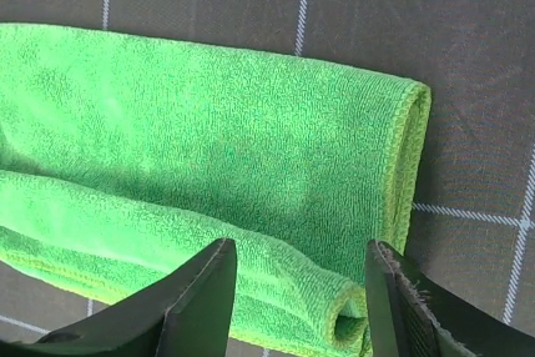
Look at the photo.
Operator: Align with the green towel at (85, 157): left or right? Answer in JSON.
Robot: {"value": "left"}
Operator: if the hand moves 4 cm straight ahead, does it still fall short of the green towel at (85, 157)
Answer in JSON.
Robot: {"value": true}
